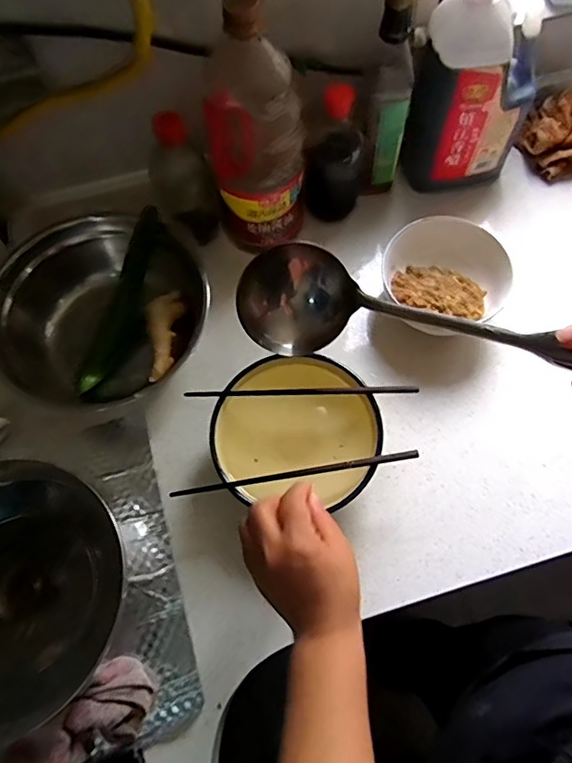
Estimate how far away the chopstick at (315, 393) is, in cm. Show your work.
Endpoints: (184, 394), (418, 388)
Physical span ~ 25.1 cm
Span in pixels = sqrt((418 - 184)**2 + (394 - 388)**2) = 234 px
Focal length ~ 510 px
Distance from the camera = focal length * physical span / span in pixels = 510 * 25.1 / 234 = 54.7 cm
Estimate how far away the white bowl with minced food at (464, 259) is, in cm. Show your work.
Endpoints: (382, 275), (513, 275)
Physical span ~ 16.5 cm
Span in pixels = 513 - 382 = 131 px
Distance from the camera = focal length * physical span / span in pixels = 510 * 16.5 / 131 = 64.2 cm
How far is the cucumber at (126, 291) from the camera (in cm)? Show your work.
Endpoints: (154, 206), (82, 396)
Physical span ~ 25.5 cm
Span in pixels = sqrt((154 - 82)**2 + (396 - 206)**2) = 203 px
Distance from the camera = focal length * physical span / span in pixels = 510 * 25.5 / 203 = 64.1 cm
